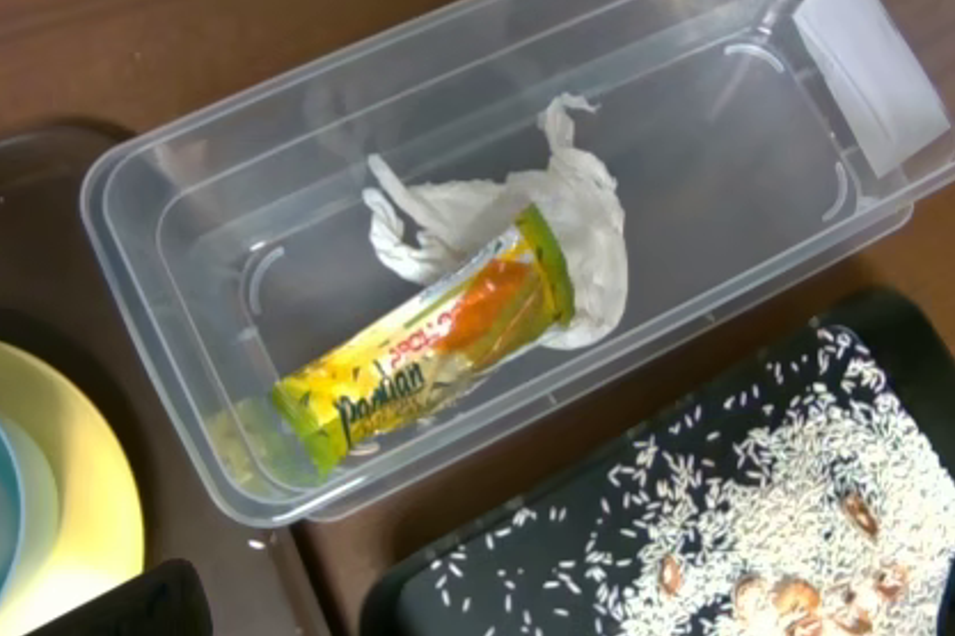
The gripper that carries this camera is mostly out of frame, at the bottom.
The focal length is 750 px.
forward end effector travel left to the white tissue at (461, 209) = 24 centimeters
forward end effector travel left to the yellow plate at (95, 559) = 16 centimeters
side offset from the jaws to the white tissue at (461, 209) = 4 centimeters left
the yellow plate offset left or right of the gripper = 19 centimeters left
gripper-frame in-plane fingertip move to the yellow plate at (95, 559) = 19 centimeters left; 13 centimeters down
